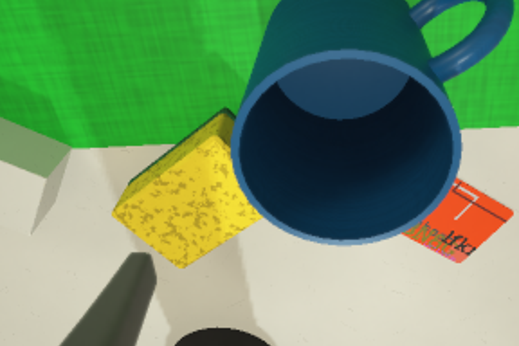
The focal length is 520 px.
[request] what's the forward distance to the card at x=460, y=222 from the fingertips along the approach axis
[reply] 0.183 m
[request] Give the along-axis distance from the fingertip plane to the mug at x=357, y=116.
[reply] 0.182 m
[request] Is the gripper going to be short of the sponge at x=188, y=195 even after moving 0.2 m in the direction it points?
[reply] nope
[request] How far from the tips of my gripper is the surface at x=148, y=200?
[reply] 0.211 m
